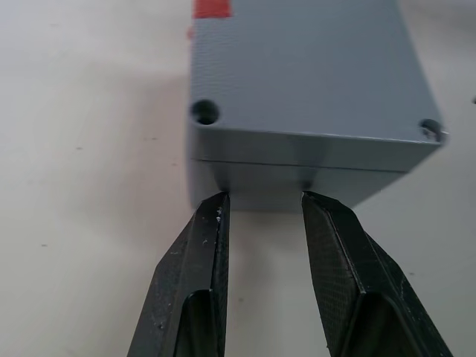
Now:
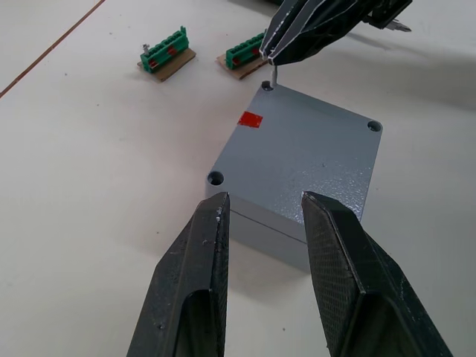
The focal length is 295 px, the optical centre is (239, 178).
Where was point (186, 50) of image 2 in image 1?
out of view
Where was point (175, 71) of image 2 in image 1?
out of view
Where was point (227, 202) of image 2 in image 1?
on the gripper
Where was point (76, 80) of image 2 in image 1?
out of view
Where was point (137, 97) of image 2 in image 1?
out of view
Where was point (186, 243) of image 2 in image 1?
on the gripper
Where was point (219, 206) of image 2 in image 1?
on the gripper
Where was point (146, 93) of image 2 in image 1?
out of view
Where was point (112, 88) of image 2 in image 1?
out of view
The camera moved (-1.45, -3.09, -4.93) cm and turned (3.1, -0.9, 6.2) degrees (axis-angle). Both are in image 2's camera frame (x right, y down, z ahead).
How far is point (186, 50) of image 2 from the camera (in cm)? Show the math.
In image 1: out of view, so can't triangulate
Depth ≈ 25.4 cm
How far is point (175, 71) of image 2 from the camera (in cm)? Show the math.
In image 1: out of view, so can't triangulate
Depth ≈ 24.5 cm
